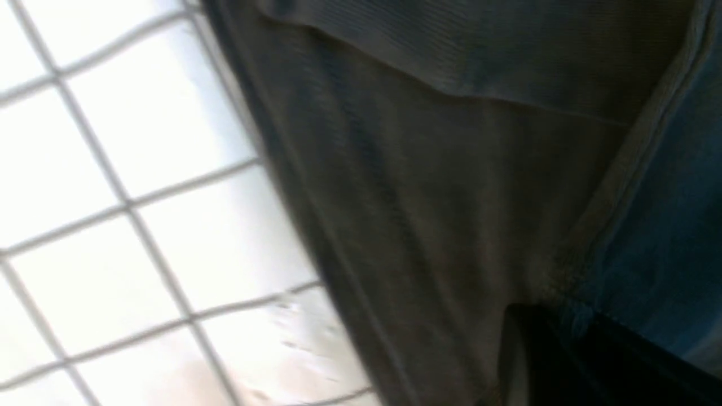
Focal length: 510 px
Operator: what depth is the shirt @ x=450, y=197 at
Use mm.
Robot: ~139 millimeters
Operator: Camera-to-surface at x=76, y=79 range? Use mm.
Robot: ~137 millimeters
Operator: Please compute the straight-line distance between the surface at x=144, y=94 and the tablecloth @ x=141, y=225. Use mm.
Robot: ~38 millimeters
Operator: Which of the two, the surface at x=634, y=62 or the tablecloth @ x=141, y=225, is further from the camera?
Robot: the tablecloth @ x=141, y=225
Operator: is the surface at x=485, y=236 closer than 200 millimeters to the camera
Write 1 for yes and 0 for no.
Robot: 1
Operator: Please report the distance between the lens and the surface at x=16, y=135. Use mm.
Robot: ~142 millimeters
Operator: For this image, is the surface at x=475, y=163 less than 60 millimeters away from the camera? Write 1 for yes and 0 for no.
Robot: 0
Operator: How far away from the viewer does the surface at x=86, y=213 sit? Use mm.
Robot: ~149 millimeters
